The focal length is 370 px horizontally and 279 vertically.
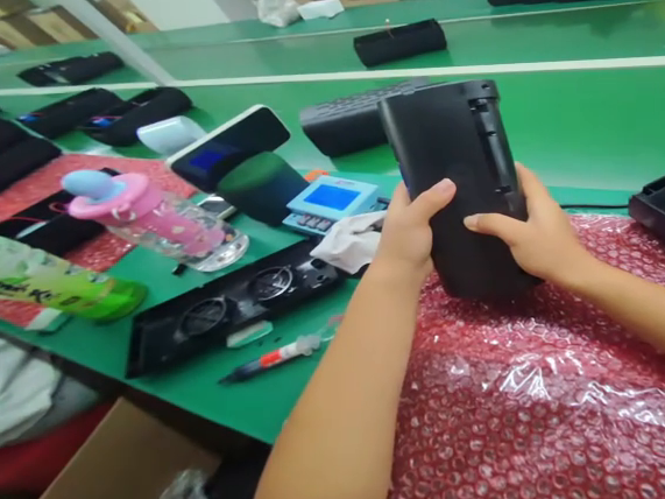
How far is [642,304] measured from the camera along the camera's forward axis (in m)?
0.20

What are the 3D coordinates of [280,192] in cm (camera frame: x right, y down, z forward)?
(-6.4, -10.0, 52.4)

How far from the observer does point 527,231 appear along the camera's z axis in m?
0.23

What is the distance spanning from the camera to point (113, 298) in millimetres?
576

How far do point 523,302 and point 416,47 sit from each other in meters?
0.88

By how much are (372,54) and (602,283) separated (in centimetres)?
92.9

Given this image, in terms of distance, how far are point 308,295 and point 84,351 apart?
302mm

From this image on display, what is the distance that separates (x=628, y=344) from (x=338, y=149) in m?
0.53

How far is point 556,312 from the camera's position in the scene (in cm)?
30.2

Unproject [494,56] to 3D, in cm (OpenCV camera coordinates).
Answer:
(50.7, -85.8, 103.6)

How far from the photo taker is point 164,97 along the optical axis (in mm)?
1063

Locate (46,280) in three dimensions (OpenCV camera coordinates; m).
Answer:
(-0.284, 0.034, 0.536)

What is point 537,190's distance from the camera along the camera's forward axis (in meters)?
0.26

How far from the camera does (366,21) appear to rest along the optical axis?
52.19 inches

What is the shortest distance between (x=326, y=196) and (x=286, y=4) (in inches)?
59.72

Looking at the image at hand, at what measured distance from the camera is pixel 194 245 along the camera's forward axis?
0.52 m

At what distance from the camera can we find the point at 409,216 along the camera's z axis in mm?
273
